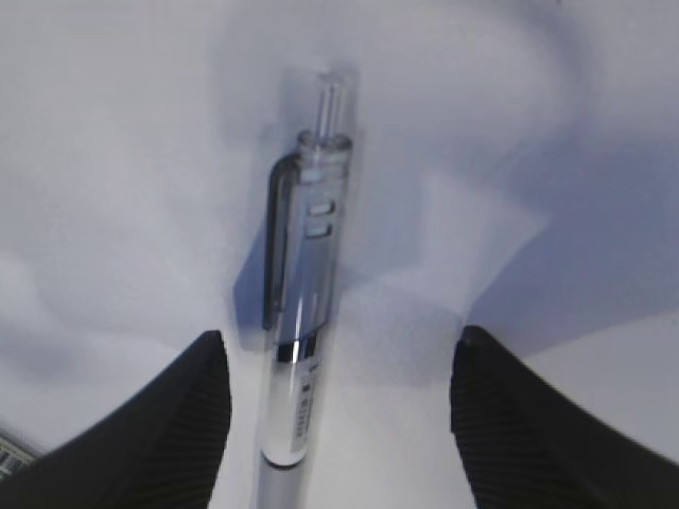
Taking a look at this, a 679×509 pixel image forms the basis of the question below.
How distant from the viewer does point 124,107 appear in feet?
0.351

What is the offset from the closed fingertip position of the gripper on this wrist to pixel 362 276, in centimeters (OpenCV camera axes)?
(0.6, -1.6, -0.4)

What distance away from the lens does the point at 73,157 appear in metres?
0.113

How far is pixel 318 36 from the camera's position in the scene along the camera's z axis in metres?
0.097

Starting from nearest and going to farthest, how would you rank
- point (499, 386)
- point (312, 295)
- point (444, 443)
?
point (499, 386) → point (312, 295) → point (444, 443)

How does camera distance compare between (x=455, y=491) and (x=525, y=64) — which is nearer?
(x=525, y=64)

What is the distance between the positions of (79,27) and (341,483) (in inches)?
5.11

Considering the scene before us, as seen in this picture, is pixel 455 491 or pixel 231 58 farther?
pixel 455 491

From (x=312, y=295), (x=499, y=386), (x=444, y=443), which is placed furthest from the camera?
(x=444, y=443)

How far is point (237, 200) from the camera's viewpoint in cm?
11.3

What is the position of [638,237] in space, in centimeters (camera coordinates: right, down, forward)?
(6.0, 0.1, 10.6)

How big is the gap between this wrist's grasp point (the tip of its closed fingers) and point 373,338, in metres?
0.010

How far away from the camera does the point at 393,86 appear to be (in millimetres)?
99

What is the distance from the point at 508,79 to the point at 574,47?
0.039 ft

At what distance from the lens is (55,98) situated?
10.8 centimetres

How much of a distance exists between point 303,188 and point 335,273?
0.081 ft

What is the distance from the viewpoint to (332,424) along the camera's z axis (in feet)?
0.453

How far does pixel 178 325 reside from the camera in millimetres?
129

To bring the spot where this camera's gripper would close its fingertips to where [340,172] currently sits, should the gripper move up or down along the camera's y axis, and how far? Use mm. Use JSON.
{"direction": "up", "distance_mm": 37}

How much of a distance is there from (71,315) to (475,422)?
100 mm

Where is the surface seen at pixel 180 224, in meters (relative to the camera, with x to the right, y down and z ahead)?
(-0.036, -0.002, 0.117)

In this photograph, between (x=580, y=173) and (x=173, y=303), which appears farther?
(x=173, y=303)

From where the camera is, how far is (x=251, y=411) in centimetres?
13.9

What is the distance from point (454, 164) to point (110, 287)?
0.086 metres

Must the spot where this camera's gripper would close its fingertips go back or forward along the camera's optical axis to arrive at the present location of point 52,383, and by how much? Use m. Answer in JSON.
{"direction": "forward", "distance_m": 0.022}

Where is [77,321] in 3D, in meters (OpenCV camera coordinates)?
(-0.067, 0.022, 0.133)
